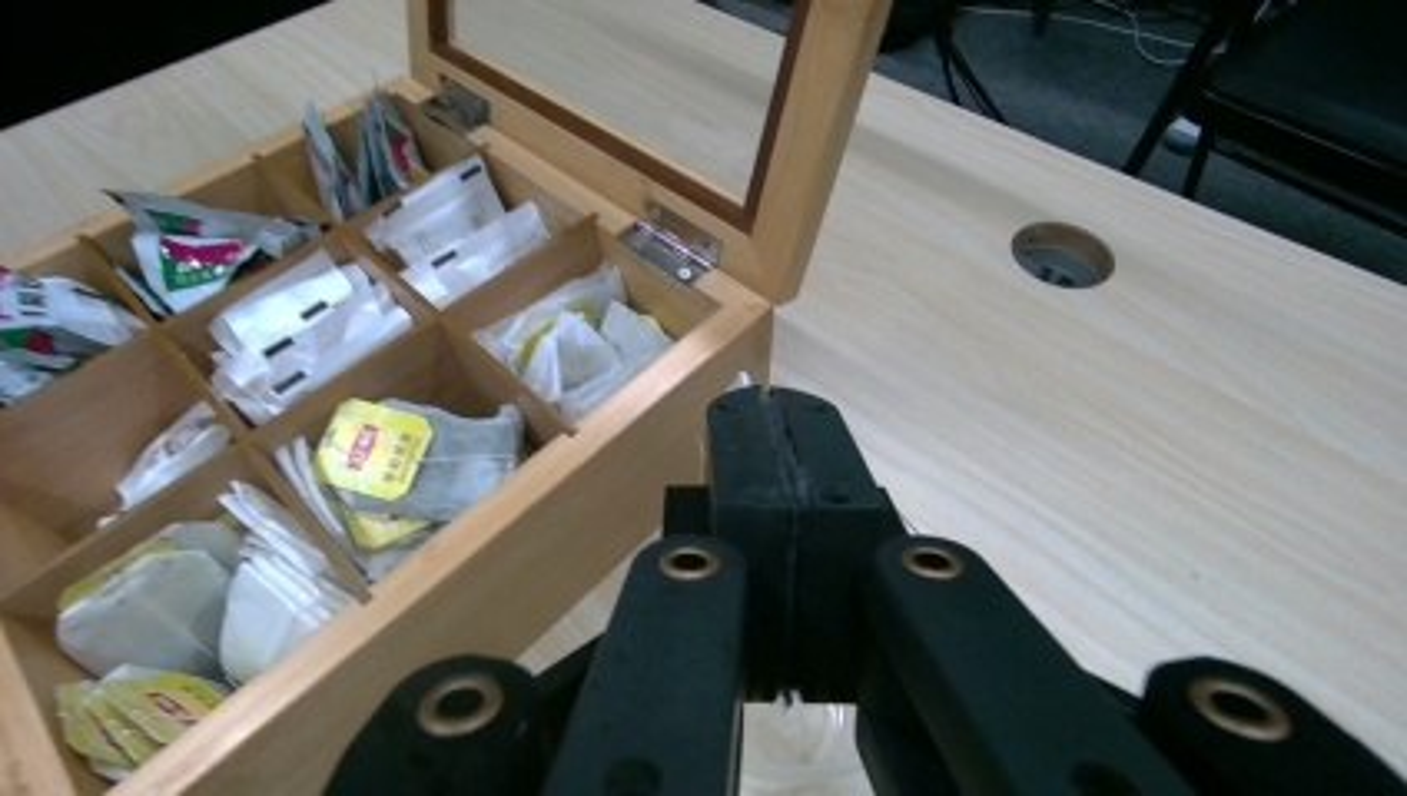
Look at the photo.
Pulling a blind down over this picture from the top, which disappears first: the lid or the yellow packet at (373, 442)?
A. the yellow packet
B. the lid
B
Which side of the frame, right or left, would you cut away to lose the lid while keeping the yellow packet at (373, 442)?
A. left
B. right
B
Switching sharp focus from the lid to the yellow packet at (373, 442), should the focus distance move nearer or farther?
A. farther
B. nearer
B
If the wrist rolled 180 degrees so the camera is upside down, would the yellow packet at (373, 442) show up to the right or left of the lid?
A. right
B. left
A
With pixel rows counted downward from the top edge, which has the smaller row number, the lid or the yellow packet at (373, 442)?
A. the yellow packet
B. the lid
B
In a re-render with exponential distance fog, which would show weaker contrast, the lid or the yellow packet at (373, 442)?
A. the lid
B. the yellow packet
A
